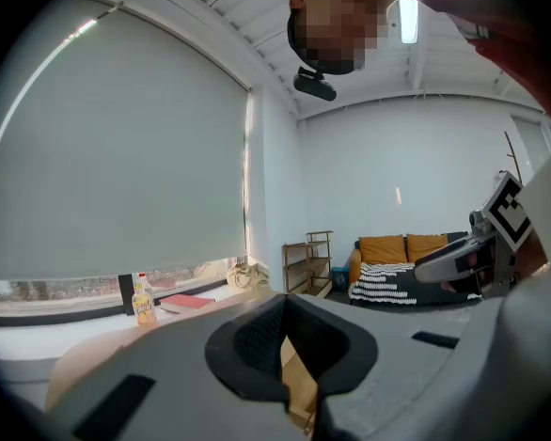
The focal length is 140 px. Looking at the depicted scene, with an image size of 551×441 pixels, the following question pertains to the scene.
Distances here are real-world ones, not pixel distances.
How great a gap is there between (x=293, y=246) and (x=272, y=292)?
61.3 cm

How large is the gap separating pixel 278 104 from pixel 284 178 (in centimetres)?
113.2

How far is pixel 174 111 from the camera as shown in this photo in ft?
2.372

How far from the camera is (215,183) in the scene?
1.037m

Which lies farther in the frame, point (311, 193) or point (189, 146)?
point (311, 193)

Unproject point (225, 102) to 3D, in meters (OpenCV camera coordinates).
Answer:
(-0.502, -1.152, 1.126)

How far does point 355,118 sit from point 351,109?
223 mm

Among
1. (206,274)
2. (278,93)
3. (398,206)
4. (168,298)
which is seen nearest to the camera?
(168,298)

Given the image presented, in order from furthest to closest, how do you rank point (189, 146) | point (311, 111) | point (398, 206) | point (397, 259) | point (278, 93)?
1. point (311, 111)
2. point (278, 93)
3. point (398, 206)
4. point (397, 259)
5. point (189, 146)

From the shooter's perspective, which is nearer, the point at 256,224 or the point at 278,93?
the point at 256,224

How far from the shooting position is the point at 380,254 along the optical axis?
133.1cm

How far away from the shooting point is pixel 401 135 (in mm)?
1396

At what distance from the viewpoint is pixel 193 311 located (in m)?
0.533

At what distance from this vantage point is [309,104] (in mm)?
1962

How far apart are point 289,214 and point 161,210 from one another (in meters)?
1.184

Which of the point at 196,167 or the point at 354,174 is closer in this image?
the point at 196,167

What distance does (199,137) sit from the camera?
3.009 ft

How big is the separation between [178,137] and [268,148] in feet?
2.672

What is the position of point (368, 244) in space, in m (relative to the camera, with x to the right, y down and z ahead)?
(1.103, 0.289, 1.480)

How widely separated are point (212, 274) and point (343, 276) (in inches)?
59.16

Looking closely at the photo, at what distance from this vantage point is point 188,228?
0.828 meters

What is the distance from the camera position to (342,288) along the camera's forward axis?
1586mm

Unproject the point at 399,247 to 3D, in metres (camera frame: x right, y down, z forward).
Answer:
(1.405, 0.306, 1.270)
